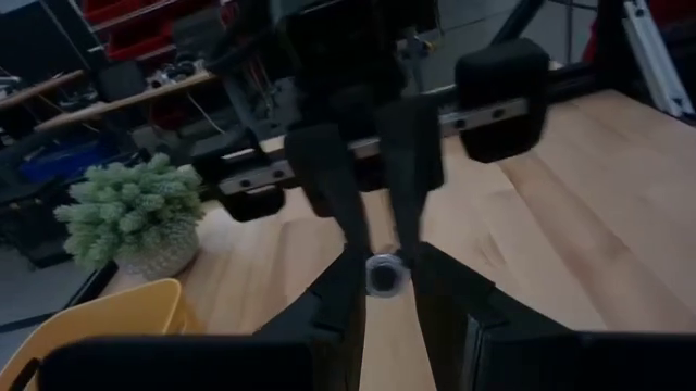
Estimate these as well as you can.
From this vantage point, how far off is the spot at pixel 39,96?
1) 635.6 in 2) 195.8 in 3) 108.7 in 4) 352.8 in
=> 3) 108.7 in
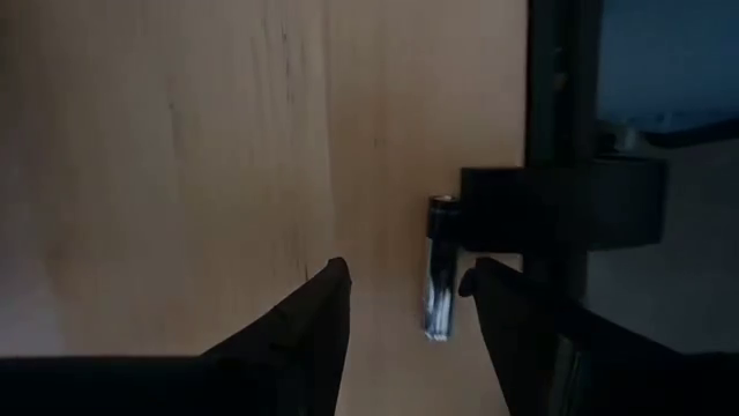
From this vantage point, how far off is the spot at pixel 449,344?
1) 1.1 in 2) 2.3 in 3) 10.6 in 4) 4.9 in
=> 4) 4.9 in
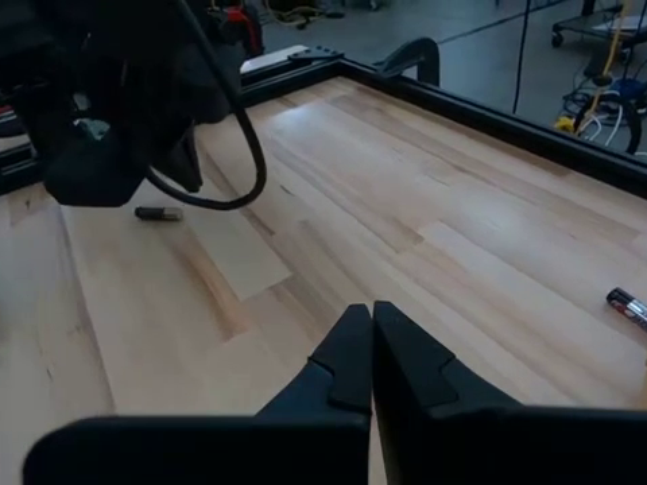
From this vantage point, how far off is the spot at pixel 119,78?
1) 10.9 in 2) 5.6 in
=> 1) 10.9 in
